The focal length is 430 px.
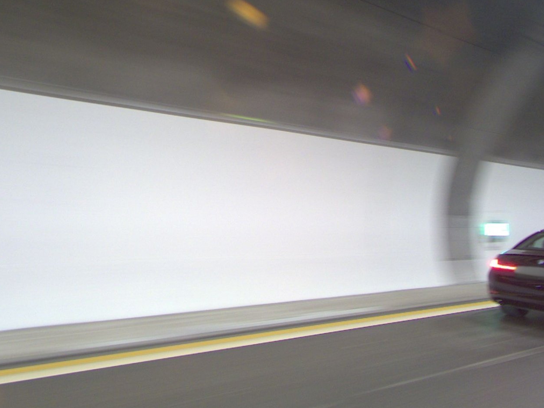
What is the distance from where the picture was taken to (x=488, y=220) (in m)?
12.3

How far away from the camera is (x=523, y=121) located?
38.6 feet

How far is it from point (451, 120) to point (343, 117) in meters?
3.18

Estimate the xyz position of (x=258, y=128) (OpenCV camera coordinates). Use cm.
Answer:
(-26, -126, 755)

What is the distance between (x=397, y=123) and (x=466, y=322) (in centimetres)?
452

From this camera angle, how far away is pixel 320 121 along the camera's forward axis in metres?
8.25

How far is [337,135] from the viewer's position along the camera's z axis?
28.4ft

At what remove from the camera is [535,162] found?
43.4 ft

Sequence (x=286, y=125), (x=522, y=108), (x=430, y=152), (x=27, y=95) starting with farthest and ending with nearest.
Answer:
(x=522, y=108) → (x=430, y=152) → (x=286, y=125) → (x=27, y=95)

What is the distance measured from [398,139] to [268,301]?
4.54 metres

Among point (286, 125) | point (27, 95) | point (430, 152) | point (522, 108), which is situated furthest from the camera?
point (522, 108)

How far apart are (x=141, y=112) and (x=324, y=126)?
142 inches

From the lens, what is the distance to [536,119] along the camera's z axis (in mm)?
12064

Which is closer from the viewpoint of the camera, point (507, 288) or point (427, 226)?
point (507, 288)

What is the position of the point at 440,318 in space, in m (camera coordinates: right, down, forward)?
(2.54, 1.69, 6.83)

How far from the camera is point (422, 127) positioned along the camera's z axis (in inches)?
391

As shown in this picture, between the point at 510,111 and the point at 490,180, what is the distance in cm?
174

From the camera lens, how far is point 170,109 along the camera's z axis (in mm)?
6563

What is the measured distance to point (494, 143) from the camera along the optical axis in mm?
11757

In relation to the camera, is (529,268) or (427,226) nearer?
(529,268)

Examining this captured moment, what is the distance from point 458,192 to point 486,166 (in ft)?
3.78

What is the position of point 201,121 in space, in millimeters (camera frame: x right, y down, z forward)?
(-1132, -1266, 6827)

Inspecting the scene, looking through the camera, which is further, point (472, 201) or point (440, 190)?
point (472, 201)
